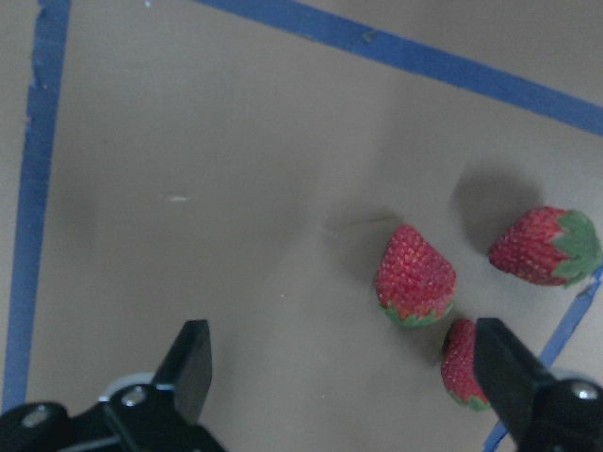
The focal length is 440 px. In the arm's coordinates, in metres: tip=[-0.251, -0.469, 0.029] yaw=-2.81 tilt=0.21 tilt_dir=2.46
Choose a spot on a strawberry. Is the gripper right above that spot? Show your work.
Strawberry: at (551, 247)
Where the gripper would land: (328, 286)
Gap right in the picture ≈ 0.079 m
Gap up in the picture ≈ 0.026 m
Picture right, in the arm's axes = (cos(yaw), sin(yaw)) = (cos(-2.81), sin(-2.81)) = (-0.946, -0.326)
Picture up, in the arm's axes = (-sin(yaw), cos(yaw)) = (0.326, -0.946)
Move = gap right × picture right + gap up × picture up = 0.079 × (-0.946, -0.326) + 0.026 × (0.326, -0.946) = (-0.066, -0.050) m
Goal = tip + move = (-0.251, -0.469) + (-0.066, -0.050) = (-0.317, -0.519) m
Length of the move = √((-0.066)² + (-0.050)²) = 0.083 m
Lined up (within 0.02 m)? 0.083 ≥ 0.02, so no
